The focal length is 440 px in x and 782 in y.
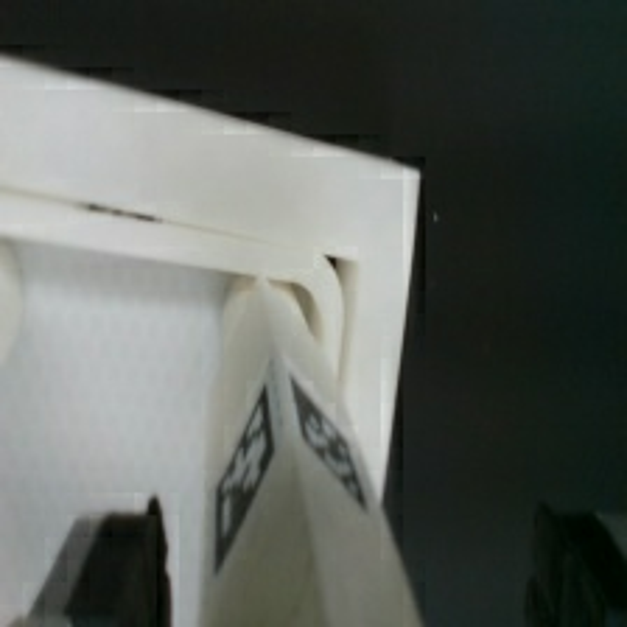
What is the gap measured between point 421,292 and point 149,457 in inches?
4.71

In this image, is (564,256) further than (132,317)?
Yes

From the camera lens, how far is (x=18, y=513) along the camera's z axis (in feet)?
0.552

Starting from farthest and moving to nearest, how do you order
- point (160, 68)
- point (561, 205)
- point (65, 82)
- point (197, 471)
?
point (561, 205) → point (197, 471) → point (160, 68) → point (65, 82)

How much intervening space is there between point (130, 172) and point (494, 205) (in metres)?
0.148

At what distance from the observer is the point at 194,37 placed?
159 mm

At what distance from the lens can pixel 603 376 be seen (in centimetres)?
22.5

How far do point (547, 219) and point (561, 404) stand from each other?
0.056 metres

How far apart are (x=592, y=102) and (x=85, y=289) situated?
217mm

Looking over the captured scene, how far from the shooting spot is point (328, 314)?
0.155 metres

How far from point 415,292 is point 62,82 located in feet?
0.451

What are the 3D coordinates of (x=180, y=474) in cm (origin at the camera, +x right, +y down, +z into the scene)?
(-5.6, 3.8, 18.0)

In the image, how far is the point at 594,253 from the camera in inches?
8.35

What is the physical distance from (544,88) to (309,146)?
0.114 metres

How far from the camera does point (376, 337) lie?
0.528 ft

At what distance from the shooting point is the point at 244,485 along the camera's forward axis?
95 millimetres

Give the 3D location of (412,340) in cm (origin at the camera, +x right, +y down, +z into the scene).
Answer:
(4.2, 0.8, 19.7)

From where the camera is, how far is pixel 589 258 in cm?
21.2

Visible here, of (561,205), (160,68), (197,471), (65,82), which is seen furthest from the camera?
(561,205)

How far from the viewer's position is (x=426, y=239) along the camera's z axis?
19.1 cm

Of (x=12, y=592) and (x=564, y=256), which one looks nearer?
(x=12, y=592)

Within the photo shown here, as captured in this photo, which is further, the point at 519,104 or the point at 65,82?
the point at 519,104

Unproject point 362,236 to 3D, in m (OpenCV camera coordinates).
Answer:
(0.016, -0.014, 0.154)
